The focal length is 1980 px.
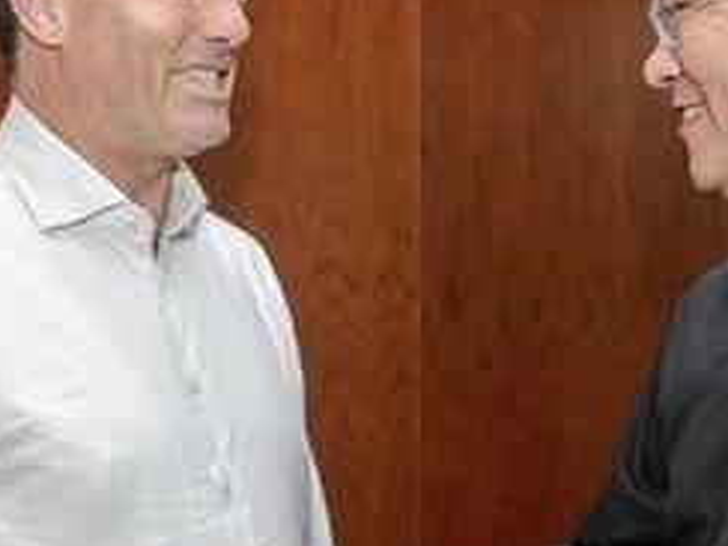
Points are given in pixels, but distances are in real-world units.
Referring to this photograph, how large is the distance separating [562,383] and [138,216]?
1228 millimetres

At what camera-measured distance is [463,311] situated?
9.63 ft

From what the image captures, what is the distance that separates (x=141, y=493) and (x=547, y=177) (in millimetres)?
1370

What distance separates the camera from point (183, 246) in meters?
2.06

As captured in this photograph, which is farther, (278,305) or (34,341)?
(278,305)

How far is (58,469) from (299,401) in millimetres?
411

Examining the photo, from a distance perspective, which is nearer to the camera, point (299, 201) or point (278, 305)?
point (278, 305)

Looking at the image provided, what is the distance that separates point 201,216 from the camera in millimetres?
2102

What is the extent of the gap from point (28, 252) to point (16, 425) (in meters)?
0.19

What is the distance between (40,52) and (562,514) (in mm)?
1369

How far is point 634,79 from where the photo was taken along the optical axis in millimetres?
3136

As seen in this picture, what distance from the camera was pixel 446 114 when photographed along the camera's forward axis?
2.92m

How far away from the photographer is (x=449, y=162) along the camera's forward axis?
2.92 metres

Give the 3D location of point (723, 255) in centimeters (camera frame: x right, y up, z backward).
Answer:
(59, 3, -324)

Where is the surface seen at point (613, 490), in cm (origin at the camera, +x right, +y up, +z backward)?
(26, -22, -203)

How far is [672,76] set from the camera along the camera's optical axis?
6.24ft

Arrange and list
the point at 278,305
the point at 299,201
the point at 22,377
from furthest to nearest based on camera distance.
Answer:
the point at 299,201 → the point at 278,305 → the point at 22,377

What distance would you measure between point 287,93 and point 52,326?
0.97 metres

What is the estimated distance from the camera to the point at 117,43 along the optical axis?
1.95 meters

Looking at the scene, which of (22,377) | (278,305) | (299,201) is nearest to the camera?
(22,377)

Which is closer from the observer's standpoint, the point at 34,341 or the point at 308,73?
the point at 34,341

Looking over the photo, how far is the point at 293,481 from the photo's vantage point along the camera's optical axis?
79.7 inches

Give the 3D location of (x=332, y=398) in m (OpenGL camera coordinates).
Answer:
(-0.04, -0.18, -2.79)
